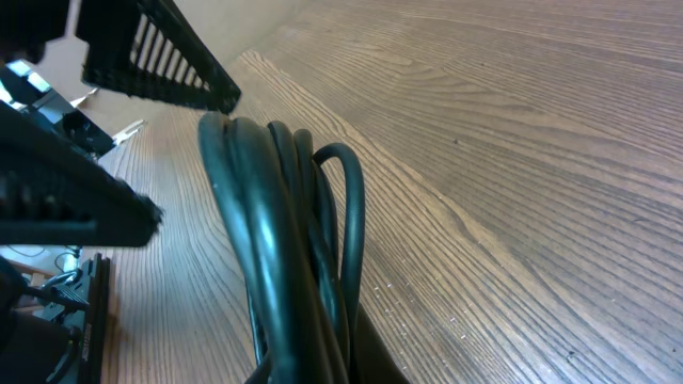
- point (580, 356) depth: 19 cm
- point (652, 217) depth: 22 cm
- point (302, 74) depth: 58 cm
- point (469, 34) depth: 44 cm
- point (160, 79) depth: 17 cm
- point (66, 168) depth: 8 cm
